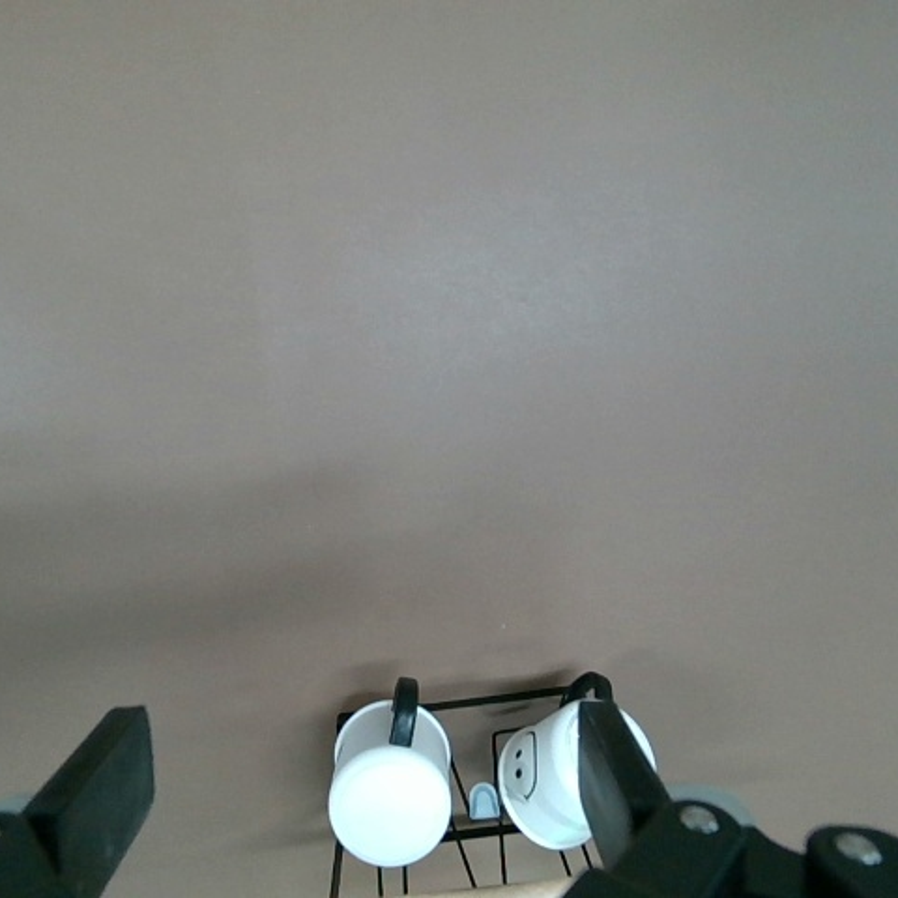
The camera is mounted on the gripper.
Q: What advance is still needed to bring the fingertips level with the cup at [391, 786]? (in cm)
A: Approximately 32 centimetres.
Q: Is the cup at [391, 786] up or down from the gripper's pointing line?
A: Down.
